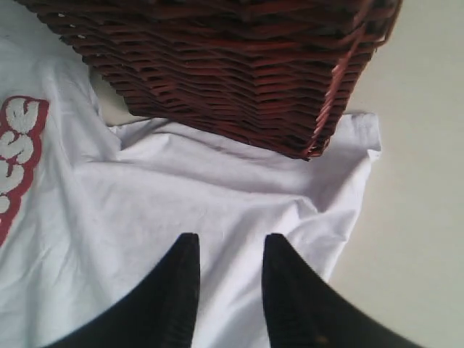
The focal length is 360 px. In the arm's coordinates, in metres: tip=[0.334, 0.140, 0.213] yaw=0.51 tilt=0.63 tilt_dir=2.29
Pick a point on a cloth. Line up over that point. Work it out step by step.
Cloth: pixel (113, 193)
Where the gripper would land: (262, 257)
Error right in the picture ≈ -0.155 m
Error up in the picture ≈ 0.063 m
Picture right, in the arm's axes = (cos(yaw), sin(yaw)) = (cos(0.51), sin(0.51)) = (0.873, 0.488)
Picture up, in the arm's axes = (-sin(yaw), cos(yaw)) = (-0.488, 0.873)
Move = error right × picture right + error up × picture up = -0.155 × (0.873, 0.488) + 0.063 × (-0.488, 0.873) = (-0.166, -0.021) m
New position = tip + move = (0.334, 0.140) + (-0.166, -0.021) = (0.168, 0.119) m
Distance to move = √((-0.166)² + (-0.021)²) = 0.167 m
Already lined up (within 0.02 m)? 0.167 ≥ 0.02, so no
